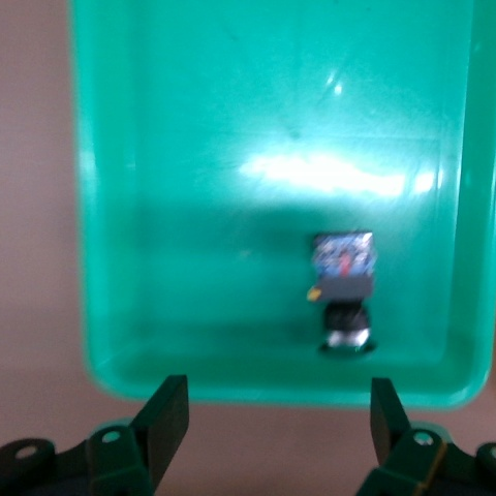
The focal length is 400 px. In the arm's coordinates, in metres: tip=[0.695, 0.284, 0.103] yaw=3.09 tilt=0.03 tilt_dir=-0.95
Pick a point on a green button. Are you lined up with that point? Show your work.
Green button: pixel (344, 289)
Going straight down, the gripper lands at: (293, 323)
Error right in the image ≈ 0.032 m
Error up in the image ≈ 0.030 m
Image right, in the arm's axes = (cos(yaw), sin(yaw)) = (cos(3.09), sin(3.09)) = (-0.999, 0.052)
Image up, in the arm's axes = (-sin(yaw), cos(yaw)) = (-0.052, -0.999)
Move = error right × image right + error up × image up = 0.032 × (-0.999, 0.052) + 0.030 × (-0.052, -0.999) = (-0.034, -0.028) m
Goal = tip + move = (0.695, 0.284) + (-0.034, -0.028) = (0.661, 0.256) m
Distance to move = √((-0.034)² + (-0.028)²) = 0.044 m
Lined up (within 0.02 m)? 0.044 ≥ 0.02, so no
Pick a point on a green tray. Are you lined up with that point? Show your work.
Green tray: pixel (110, 207)
Going straight down, the gripper lands at: (293, 323)
Error right in the image ≈ -0.111 m
Error up in the image ≈ 0.079 m
Image right, in the arm's axes = (cos(yaw), sin(yaw)) = (cos(3.09), sin(3.09)) = (-0.999, 0.052)
Image up, in the arm's axes = (-sin(yaw), cos(yaw)) = (-0.052, -0.999)
Move = error right × image right + error up × image up = -0.111 × (-0.999, 0.052) + 0.079 × (-0.052, -0.999) = (0.107, -0.085) m
Goal = tip + move = (0.695, 0.284) + (0.107, -0.085) = (0.802, 0.199) m
Distance to move = √(0.107² + (-0.085)²) = 0.137 m
Lined up (within 0.02 m)? 0.137 ≥ 0.02, so no
